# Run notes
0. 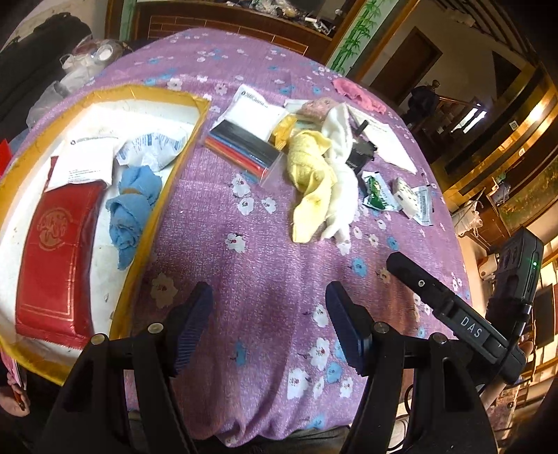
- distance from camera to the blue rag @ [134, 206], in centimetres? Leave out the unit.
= 12.8
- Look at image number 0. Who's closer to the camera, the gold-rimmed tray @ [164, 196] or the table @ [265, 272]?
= gold-rimmed tray
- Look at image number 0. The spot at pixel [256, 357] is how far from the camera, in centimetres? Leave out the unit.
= 14.5
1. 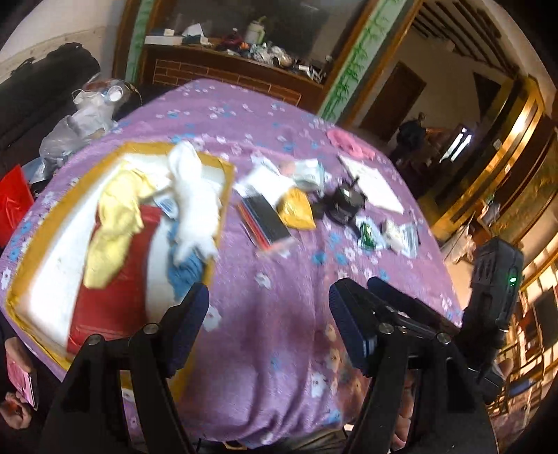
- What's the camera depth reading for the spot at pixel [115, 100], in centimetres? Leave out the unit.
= 68.3
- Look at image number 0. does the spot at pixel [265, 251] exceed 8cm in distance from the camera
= yes
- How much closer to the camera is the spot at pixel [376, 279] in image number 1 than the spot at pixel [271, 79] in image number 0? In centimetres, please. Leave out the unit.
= 17.7
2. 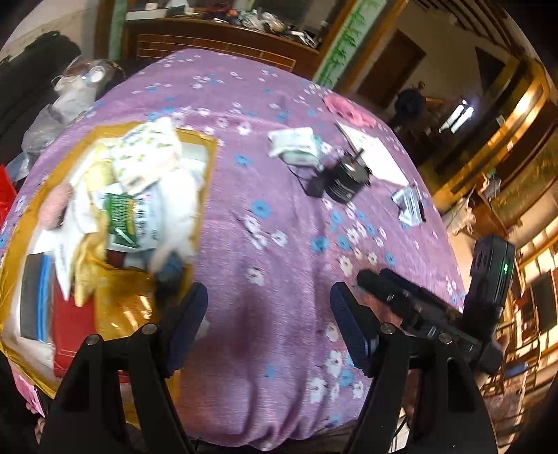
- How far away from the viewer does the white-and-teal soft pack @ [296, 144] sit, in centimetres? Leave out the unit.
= 31.5
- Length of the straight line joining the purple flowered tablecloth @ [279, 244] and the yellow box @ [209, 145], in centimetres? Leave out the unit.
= 14.7
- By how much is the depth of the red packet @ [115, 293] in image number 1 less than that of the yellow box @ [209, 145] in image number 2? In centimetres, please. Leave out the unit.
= 10.3
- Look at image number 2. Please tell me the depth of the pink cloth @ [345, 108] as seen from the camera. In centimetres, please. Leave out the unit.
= 55.0
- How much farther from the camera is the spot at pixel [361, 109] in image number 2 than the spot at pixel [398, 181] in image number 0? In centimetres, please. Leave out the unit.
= 33.3
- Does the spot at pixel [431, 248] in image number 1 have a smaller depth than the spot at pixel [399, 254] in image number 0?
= no
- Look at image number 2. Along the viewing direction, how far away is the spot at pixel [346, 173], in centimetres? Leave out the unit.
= 28.7
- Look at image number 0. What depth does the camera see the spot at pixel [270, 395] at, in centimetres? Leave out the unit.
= 13.1
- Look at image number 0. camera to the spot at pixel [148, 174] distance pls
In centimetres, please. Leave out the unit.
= 16.0
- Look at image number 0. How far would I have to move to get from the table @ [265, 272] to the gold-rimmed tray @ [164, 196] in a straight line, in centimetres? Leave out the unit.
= 10.4
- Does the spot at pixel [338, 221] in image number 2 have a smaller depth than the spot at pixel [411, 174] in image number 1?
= yes
